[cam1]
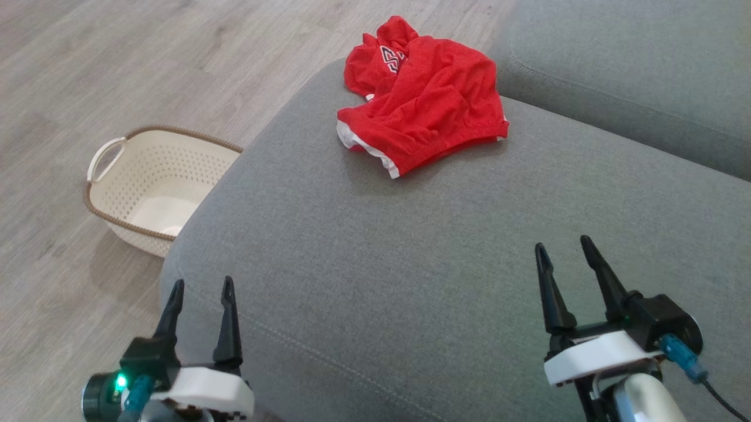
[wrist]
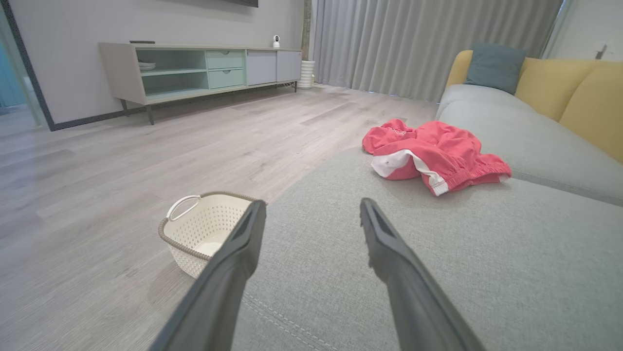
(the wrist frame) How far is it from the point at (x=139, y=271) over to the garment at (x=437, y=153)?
~78.4 centimetres

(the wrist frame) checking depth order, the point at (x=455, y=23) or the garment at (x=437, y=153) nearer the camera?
The garment at (x=437, y=153)

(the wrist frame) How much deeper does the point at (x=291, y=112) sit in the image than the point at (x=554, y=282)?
~202.0 centimetres

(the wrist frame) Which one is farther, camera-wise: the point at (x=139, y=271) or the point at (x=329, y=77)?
The point at (x=329, y=77)

